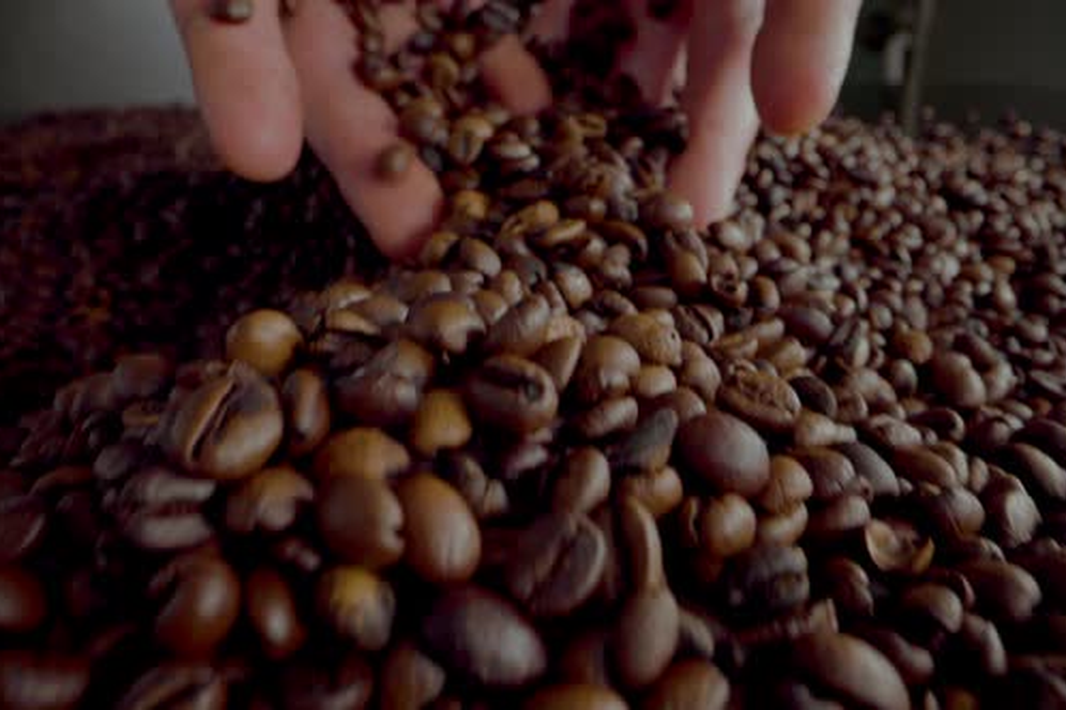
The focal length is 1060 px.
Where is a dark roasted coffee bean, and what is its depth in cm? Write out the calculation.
Pixel: (484, 638)
Endpoints: (431, 608), (542, 672)
Size in pixels = sqrt((542 - 431)^2 + (672 - 608)^2) = 128 px
Actual size ≈ 1.1 cm
Depth = focal length * actual size / size in pixels = 1060 * 1.1 / 128 = 9.1 cm
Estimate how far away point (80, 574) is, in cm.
9.9
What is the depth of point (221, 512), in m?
0.100
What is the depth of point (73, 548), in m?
0.103
